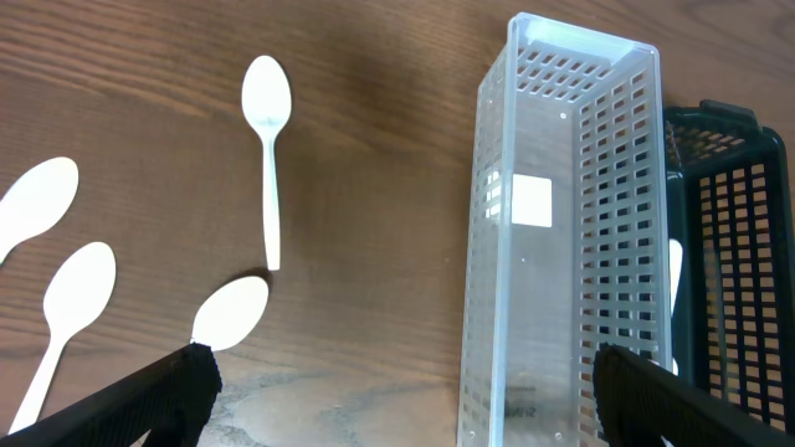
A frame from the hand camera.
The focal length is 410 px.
Q1. How far does the hand have to reach forward to get level with the white plastic spoon at (37,199)? Reply in plain English.
A1. 188 millimetres along the approach axis.

Q2. Which side would I find the white plastic spoon at (37,199) on relative to my fingers, left or right? Reply in plain English.
A2. The white plastic spoon at (37,199)? left.

